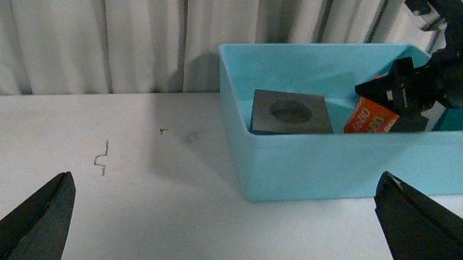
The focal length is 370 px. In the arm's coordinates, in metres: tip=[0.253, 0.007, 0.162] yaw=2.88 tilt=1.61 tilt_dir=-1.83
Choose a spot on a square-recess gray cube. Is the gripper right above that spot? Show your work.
Square-recess gray cube: at (280, 113)
Going straight down, the gripper lands: below the image
Gap right in the image ≈ 0.115 m
Gap up in the image ≈ 0.317 m
Image right, in the arm's axes = (cos(yaw), sin(yaw)) = (cos(2.88), sin(2.88)) = (-0.966, 0.259)
Image up, in the arm's axes = (-sin(yaw), cos(yaw)) = (-0.259, -0.966)
Move = gap right · image right + gap up · image up = 0.115 · (-0.966, 0.259) + 0.317 · (-0.259, -0.966) = (-0.193, -0.276) m
Goal = tip + move = (0.253, 0.007) + (-0.193, -0.276) = (0.060, -0.269) m
Length of the move = √((-0.193)² + (-0.276)²) = 0.337 m
Lined up (within 0.02 m)? 0.337 ≥ 0.02, so no
